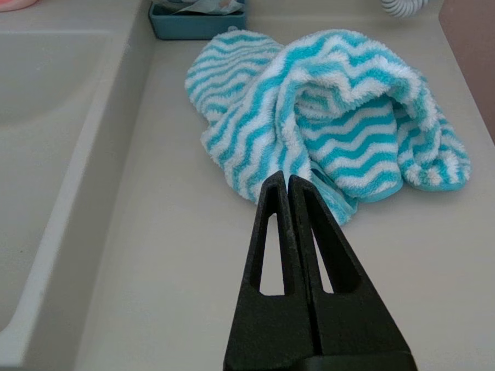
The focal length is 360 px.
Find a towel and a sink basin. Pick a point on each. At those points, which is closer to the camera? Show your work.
Towel: pixel (320, 110), depth ≈ 28.0 cm
Sink basin: pixel (24, 95), depth ≈ 40.2 cm
Comparison: 28.0 < 40.2
Closer: towel
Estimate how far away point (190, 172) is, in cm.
33.3
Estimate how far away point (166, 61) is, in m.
0.406
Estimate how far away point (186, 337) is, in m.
0.260
